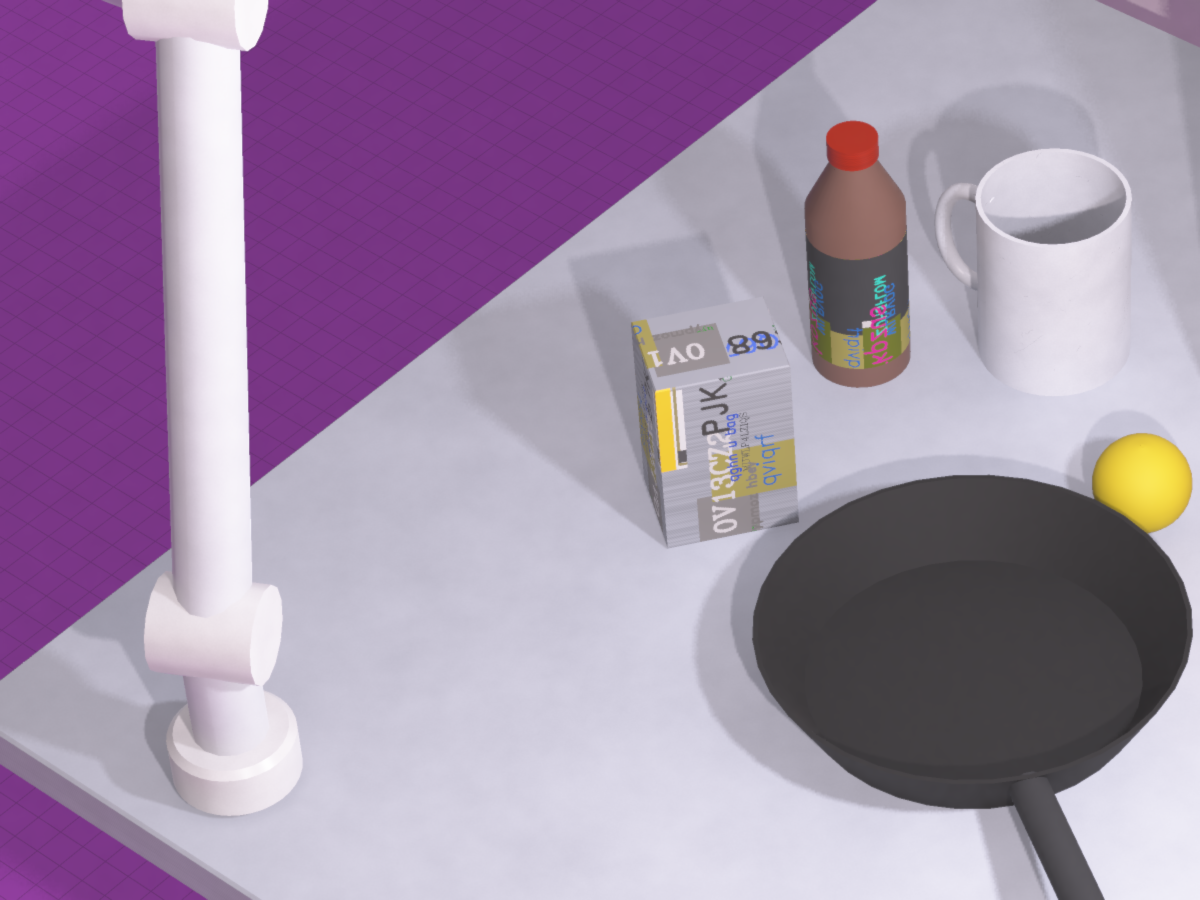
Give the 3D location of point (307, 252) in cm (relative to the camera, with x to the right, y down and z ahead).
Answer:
(-25.9, -17.5, 428.7)

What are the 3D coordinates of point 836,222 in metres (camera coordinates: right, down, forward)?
(0.136, -0.131, 2.773)

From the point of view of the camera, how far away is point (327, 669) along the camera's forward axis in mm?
2708

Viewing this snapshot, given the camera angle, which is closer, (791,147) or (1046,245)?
(1046,245)

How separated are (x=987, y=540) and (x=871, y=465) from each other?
10.4cm

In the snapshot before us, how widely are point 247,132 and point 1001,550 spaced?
1.812 meters

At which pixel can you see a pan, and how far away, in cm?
[976,646], 268.0 cm

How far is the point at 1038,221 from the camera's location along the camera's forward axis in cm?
285.6

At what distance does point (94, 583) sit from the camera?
13.095ft

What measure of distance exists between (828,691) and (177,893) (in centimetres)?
117.7

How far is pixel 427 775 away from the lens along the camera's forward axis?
2642mm

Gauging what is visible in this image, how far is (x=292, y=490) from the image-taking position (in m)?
2.819

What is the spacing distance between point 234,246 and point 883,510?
44.8 cm

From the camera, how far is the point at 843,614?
106.54 inches

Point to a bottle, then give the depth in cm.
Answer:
[857, 263], 278.6 cm

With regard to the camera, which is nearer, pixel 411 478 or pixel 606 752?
pixel 606 752

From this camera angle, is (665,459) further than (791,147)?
No

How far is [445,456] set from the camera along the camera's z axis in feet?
9.290

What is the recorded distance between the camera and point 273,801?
2627mm
